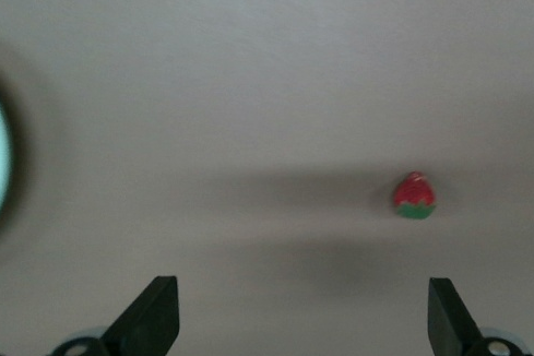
Please estimate the fingertips' distance from the strawberry at (415, 194).
(A) 18 cm (B) 4 cm (C) 38 cm (D) 8 cm
-> (A) 18 cm
